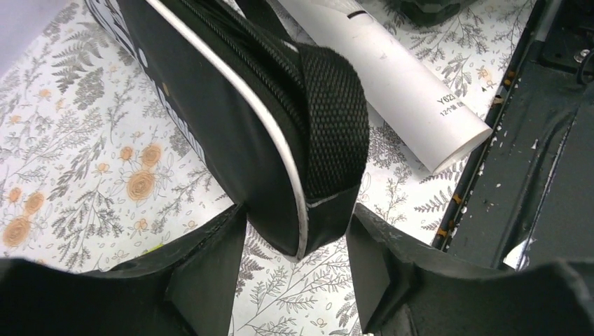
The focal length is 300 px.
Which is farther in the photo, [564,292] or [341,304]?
[341,304]

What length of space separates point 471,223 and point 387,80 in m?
0.17

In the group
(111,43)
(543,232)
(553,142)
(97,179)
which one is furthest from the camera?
(111,43)

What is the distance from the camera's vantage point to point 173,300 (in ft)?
0.21

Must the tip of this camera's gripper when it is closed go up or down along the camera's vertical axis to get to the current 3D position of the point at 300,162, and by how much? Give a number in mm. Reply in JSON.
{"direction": "up", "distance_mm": 22}

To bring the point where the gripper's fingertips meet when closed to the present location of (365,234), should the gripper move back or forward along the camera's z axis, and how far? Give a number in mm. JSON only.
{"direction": "back", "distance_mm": 46}

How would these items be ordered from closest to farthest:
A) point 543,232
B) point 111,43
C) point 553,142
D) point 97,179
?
point 543,232
point 553,142
point 97,179
point 111,43

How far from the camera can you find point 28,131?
1.475 feet

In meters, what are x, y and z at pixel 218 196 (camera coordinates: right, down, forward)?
(-0.094, 0.029, 0.355)

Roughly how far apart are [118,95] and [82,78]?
84 mm

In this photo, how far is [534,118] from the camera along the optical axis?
1.038ft

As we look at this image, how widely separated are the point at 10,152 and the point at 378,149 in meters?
0.53

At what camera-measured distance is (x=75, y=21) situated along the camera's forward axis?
51.6 cm

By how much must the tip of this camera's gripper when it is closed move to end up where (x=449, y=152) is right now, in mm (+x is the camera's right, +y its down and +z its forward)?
(135, -36, 114)

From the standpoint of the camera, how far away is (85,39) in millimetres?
496

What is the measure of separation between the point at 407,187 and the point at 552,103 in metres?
0.18

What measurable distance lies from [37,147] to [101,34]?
206 millimetres

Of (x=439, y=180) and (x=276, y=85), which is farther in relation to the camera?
(x=439, y=180)

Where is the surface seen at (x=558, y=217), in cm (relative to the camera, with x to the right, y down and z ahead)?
(24.5, 4.3, 28.0)

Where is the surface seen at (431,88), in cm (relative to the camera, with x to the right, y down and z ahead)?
(12.6, -7.8, 28.2)

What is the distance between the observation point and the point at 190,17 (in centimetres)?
11.3

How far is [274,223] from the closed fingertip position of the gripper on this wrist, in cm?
2.4

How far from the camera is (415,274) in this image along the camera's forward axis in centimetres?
6.4

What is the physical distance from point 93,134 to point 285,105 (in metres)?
0.44

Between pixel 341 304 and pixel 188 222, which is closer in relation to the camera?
pixel 341 304

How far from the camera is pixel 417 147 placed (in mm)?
292

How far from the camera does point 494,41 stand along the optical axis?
14.00 inches
